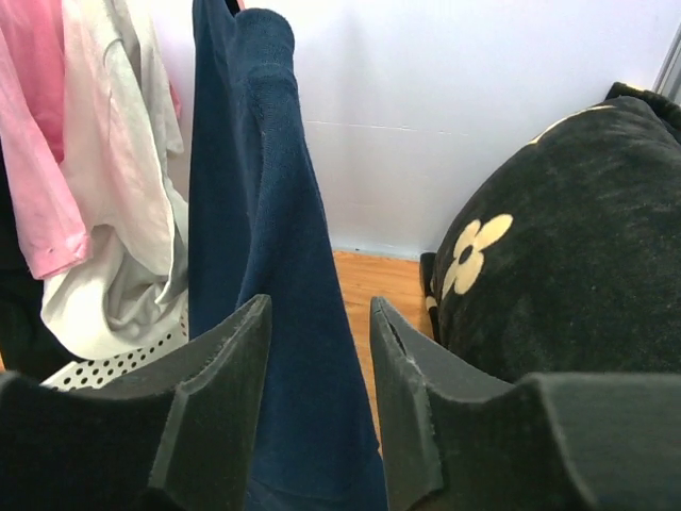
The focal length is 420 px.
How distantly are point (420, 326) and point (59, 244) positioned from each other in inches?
18.96

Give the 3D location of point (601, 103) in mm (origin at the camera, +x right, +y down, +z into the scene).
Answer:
(355, -200, 550)

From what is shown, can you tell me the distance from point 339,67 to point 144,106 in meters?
0.418

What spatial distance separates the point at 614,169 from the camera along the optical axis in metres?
0.367

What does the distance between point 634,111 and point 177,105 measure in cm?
70.9

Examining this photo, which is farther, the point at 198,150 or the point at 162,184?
the point at 162,184

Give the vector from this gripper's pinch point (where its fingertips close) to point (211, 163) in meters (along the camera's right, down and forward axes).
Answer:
(-0.088, -0.086, 0.160)

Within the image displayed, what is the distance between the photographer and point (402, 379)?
80 millimetres

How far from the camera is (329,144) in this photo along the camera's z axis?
73.4 cm

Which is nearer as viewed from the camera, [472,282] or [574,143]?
[472,282]

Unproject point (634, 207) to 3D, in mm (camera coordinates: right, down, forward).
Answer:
(226, -35, 311)

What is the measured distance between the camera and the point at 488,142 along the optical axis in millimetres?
671

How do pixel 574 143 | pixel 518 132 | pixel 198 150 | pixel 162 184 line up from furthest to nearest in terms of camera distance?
1. pixel 518 132
2. pixel 574 143
3. pixel 162 184
4. pixel 198 150

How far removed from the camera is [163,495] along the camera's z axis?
0.065 meters

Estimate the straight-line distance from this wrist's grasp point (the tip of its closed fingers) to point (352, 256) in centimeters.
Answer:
64.6

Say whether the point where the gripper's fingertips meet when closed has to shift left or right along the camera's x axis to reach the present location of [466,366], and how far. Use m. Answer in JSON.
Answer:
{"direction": "right", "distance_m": 0.033}

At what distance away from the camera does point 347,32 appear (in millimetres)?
630

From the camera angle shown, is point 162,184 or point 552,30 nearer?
point 162,184

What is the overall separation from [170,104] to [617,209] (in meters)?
0.653

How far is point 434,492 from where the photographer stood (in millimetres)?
65

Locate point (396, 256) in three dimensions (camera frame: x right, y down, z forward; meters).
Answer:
(0.114, 0.006, 0.802)

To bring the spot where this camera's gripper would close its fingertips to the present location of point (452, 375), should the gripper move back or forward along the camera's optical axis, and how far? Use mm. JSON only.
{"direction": "back", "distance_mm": 71}

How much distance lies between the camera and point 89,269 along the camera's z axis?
433 millimetres

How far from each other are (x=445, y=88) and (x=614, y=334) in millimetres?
507

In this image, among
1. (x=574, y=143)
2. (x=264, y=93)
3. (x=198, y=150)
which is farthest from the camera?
(x=574, y=143)

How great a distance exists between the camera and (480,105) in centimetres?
64.4

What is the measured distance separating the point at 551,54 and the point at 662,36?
0.433 feet
